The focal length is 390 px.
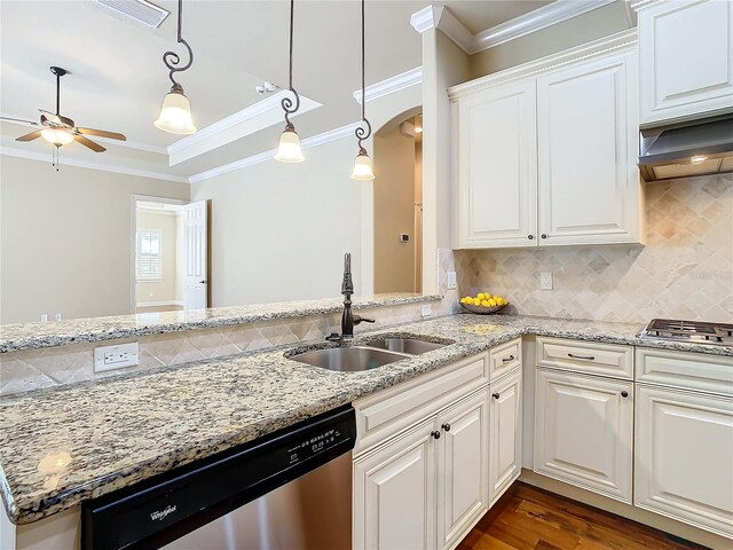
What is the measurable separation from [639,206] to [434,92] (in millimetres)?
1371

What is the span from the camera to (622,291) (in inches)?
91.5

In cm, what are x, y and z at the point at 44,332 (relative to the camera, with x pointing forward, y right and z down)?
(118, -98, 18)

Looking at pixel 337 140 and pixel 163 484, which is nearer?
pixel 163 484

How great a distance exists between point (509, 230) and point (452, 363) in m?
1.22

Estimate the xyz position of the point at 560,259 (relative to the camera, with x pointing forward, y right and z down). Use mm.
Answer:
(2537, 1270, -101)

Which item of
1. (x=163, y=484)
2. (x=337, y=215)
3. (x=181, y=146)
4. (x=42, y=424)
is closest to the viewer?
(x=163, y=484)

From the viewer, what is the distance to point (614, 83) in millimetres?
2059

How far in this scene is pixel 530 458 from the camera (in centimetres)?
215

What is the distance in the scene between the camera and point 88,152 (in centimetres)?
552

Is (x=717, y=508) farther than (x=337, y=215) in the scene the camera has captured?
No

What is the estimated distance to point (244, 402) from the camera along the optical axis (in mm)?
979

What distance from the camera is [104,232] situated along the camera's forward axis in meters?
5.93

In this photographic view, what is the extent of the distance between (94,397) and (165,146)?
5.59 metres

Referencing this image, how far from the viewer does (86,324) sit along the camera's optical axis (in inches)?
52.4

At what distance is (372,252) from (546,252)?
1.52 metres

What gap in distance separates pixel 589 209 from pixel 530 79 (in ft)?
2.81

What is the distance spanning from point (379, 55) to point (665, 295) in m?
2.44

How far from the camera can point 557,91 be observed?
2.24 meters

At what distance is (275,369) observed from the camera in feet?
4.28

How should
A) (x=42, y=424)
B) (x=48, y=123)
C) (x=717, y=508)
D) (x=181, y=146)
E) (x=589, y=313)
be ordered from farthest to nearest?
(x=181, y=146), (x=48, y=123), (x=589, y=313), (x=717, y=508), (x=42, y=424)

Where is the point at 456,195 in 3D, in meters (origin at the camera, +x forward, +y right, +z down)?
(2.63, 0.61, -0.54)

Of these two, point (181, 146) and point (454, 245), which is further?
point (181, 146)
